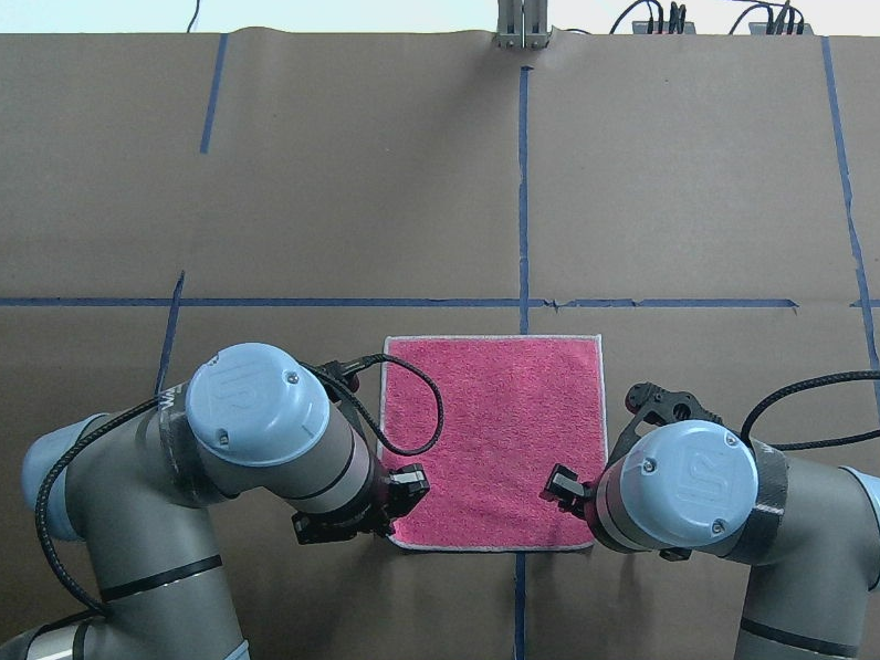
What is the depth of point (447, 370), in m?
0.862
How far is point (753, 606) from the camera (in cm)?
50.7
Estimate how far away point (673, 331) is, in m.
0.890
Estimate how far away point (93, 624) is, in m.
0.492
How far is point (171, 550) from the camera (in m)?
0.489
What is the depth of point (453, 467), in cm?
82.4
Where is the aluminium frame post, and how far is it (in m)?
(522, 23), 0.992 m
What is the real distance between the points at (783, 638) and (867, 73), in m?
0.837
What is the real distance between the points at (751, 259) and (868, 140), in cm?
23.6
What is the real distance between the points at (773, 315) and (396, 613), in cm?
53.1
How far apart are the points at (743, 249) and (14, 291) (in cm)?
85.5
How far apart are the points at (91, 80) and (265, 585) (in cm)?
70.9
